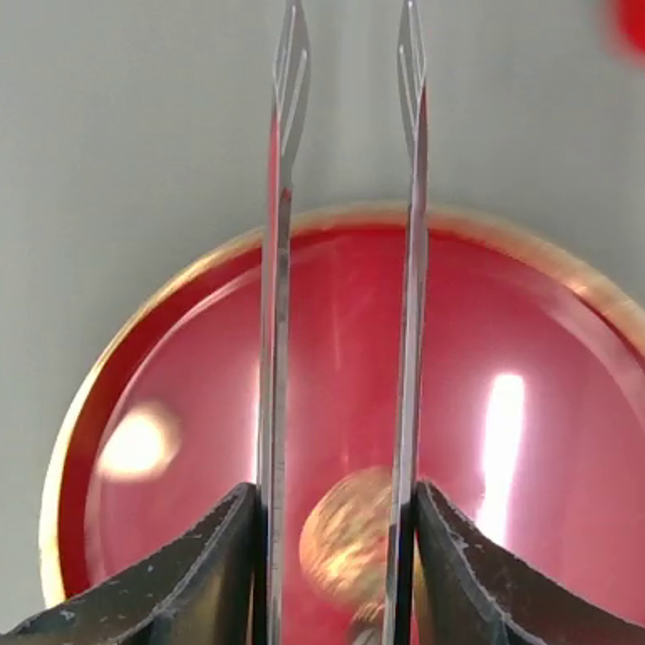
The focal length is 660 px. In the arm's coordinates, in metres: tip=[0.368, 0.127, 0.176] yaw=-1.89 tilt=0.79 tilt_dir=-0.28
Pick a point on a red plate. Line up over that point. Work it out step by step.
Red plate: at (570, 434)
Spot straight below the gripper: (351, 422)
Gap right in the picture ~ 0.102 m
Gap up in the picture ~ -0.005 m
Picture right, in the arm's axes = (cos(yaw), sin(yaw)) = (cos(-1.89), sin(-1.89)) = (-0.314, -0.949)
Picture up, in the arm's axes = (-sin(yaw), cos(yaw)) = (0.949, -0.314)
Move = gap right * picture right + gap up * picture up = 0.102 * (-0.314, -0.949) + (-0.005) * (0.949, -0.314) = (-0.037, -0.095) m
Target = tip + move = (0.368, 0.127) + (-0.037, -0.095) = (0.331, 0.032) m
Distance to move = sqrt((-0.037)**2 + (-0.095)**2) = 0.102 m
Lined up before moving (within 0.02 m)? 0.102 >= 0.02, so no
